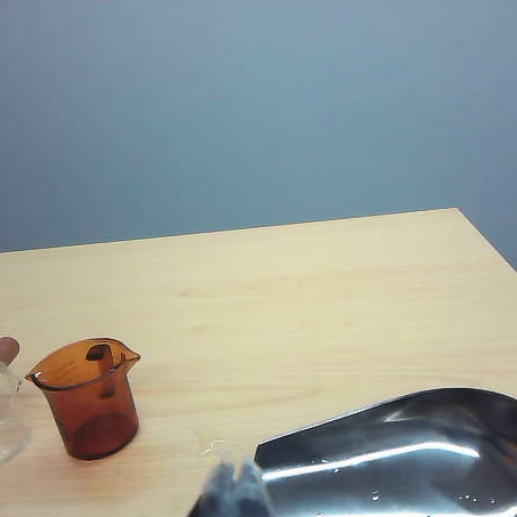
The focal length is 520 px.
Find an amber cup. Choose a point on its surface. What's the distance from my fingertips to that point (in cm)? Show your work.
Where the fingertips would meet: at (237, 474), depth ≈ 9.6 cm
Amber cup: at (93, 419), depth ≈ 33.4 cm
Ahead = object depth - fingertip depth = 33.4 - 9.6 = 23.8 cm
Right of the fingertips ≈ -11.5 cm
Down from the fingertips ≈ 5.7 cm
Straight-line distance = √(ahead² + right² + down²) = √(23.8² + (-11.5)² + 5.7²) = 27.0 cm
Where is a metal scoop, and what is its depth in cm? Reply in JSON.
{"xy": [447, 467], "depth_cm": 28.6}
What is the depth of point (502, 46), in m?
1.677
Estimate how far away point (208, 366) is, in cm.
43.2
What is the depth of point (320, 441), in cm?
30.3
